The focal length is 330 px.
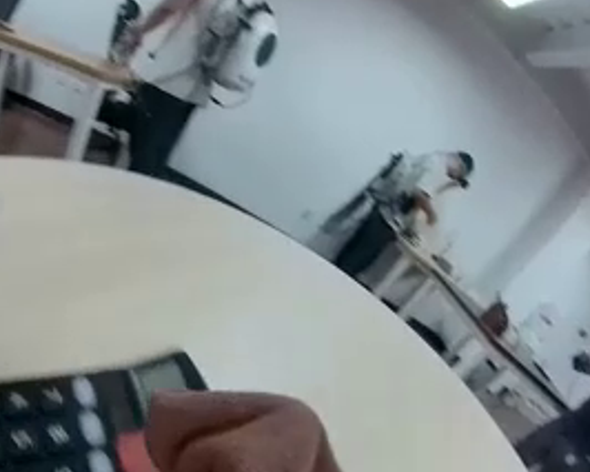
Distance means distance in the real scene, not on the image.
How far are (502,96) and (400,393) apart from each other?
342.0 cm

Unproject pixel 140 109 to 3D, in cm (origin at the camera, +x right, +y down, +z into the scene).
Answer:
(-80.7, -72.0, 174.5)

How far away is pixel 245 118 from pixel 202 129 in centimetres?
38.5

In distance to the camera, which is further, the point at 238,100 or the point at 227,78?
the point at 238,100

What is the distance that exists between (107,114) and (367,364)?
9.940ft

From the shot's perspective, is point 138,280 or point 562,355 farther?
point 562,355

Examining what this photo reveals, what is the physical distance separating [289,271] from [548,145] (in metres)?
3.71

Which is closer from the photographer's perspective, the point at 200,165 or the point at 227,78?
the point at 227,78

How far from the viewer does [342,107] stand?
2974 mm

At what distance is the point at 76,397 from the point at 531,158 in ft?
12.92

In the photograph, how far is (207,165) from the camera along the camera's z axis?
311.2 cm

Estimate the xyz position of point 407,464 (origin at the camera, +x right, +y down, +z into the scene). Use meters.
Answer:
(0.124, 0.229, 0.288)

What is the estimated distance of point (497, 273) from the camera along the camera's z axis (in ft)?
11.19

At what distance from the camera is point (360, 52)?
110.91 inches

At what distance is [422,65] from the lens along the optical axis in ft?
9.35

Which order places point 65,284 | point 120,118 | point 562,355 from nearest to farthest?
point 65,284 → point 120,118 → point 562,355

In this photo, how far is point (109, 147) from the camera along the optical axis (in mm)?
2710

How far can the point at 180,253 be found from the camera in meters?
0.37

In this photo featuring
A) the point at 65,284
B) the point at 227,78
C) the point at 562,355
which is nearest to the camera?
the point at 65,284

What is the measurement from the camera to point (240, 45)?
159.6 cm

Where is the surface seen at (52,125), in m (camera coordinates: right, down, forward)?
(-2.245, -1.194, 2.813)

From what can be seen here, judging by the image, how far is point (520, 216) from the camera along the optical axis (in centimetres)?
329.3

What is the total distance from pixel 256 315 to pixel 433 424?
0.28 meters
